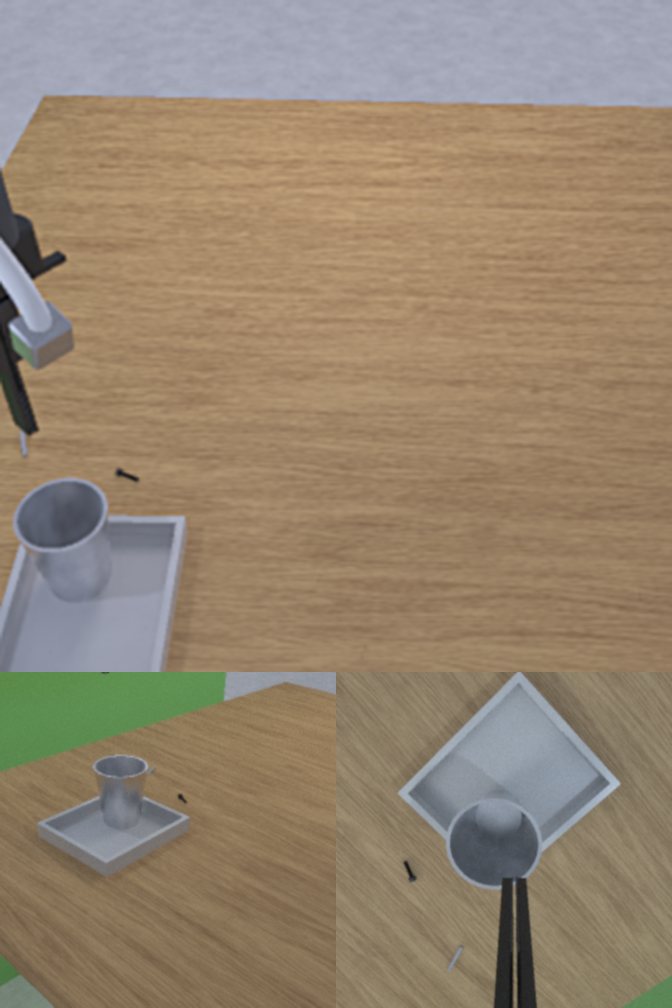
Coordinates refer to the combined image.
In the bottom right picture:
Please give the three-axis offset from the jaws to the driver bit @ [455, 957].
(A) 2.6in left, then 8.0in up, then 8.5in forward
(B) 2.6in left, then 8.0in down, then 8.5in forward
(C) 2.6in right, then 8.0in down, then 8.5in forward
(D) 2.6in right, then 8.0in up, then 8.5in forward
B
does the gripper need to shift right to line up with the cup @ [494, 840]
(A) Yes
(B) No
B
In the gripper's frame, what is the left/right and up/down move toward the tray @ [513, 765]?
0.0in left, then 0.7in up.
I need the distance from the fingertips to the bolt @ [409, 872].
(A) 2.4in
(B) 21.8in
(C) 10.4in
(D) 4.9in
C
How far forward until the jaws are level with the cup @ [494, 840]?
(A) 1.6in
(B) 4.8in
(C) 2.7in
(D) 8.3in
D
How far to go forward till I'm level with the tray @ [513, 765]?
(A) 1.4in
(B) 8.8in
(C) 4.7in
(D) 2.5in
B
